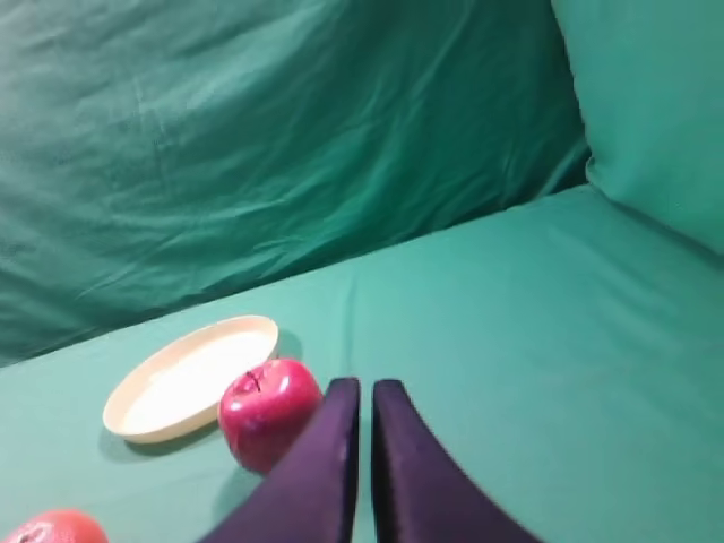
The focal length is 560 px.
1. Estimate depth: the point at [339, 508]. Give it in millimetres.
Approximately 73 mm.
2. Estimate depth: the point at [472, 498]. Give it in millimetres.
Approximately 76 mm.
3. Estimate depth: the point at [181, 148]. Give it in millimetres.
Approximately 744 mm.
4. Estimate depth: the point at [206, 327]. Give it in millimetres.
Approximately 658 mm.
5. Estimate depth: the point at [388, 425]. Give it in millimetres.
Approximately 95 mm.
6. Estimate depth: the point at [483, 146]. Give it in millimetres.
Approximately 716 mm.
